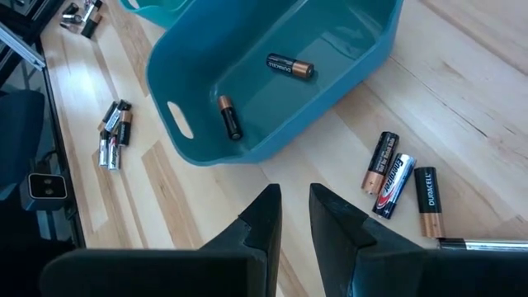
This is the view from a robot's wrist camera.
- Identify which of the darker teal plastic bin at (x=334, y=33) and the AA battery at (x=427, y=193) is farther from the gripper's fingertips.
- The darker teal plastic bin
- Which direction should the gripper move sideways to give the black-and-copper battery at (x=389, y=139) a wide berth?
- Left
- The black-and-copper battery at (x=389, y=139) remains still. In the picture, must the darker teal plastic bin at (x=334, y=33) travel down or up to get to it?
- Down
